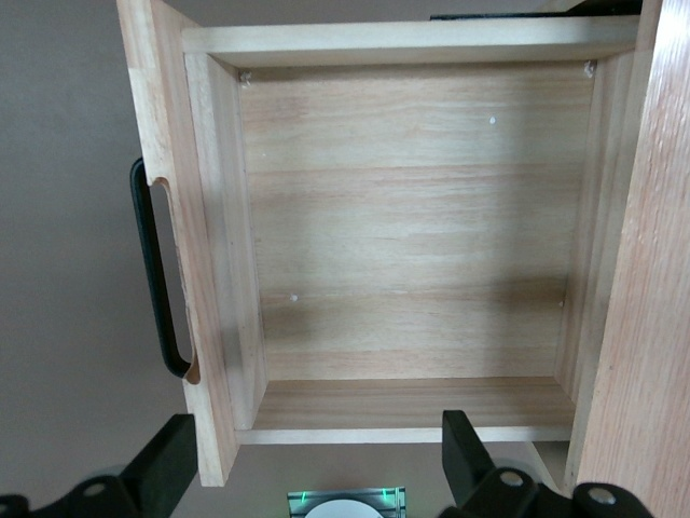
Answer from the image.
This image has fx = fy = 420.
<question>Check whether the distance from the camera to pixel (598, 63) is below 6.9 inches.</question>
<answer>no</answer>
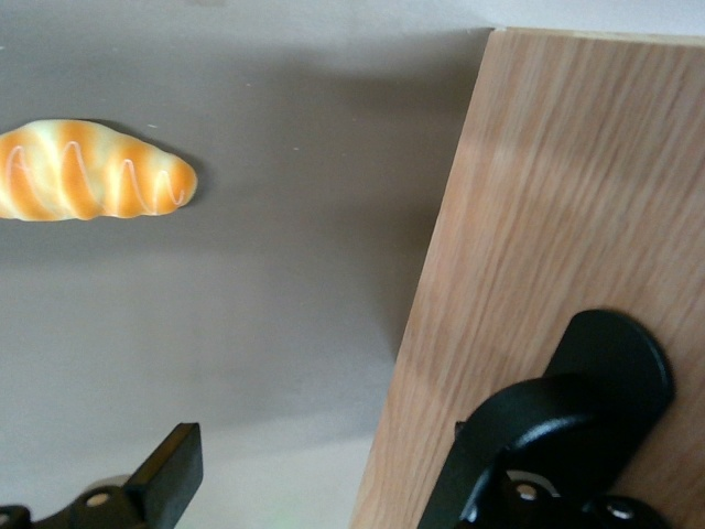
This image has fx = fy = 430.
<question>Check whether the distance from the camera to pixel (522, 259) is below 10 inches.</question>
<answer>yes</answer>
